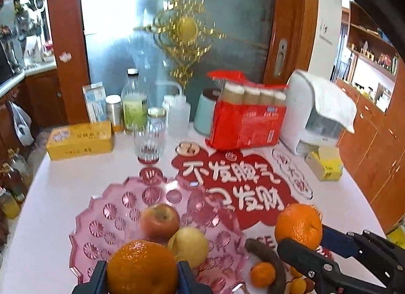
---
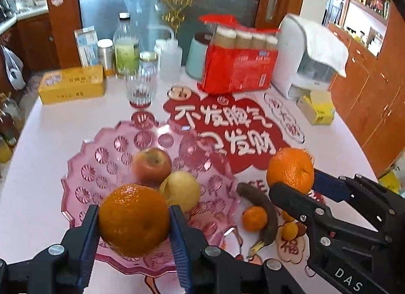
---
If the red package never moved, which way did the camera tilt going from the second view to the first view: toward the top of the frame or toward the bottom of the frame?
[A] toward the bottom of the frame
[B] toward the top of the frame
[B]
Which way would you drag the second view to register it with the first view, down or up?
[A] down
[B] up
[A]
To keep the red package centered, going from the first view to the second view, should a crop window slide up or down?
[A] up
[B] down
[A]
